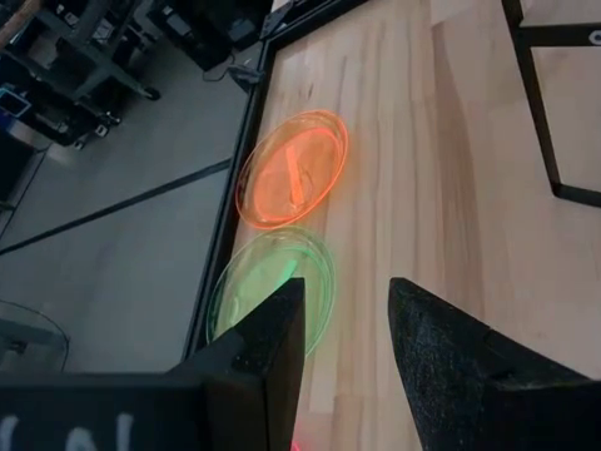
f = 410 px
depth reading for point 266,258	0.43 m
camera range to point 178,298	1.95 m
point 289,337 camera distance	0.08 m
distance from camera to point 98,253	2.73 m
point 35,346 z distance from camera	2.62 m
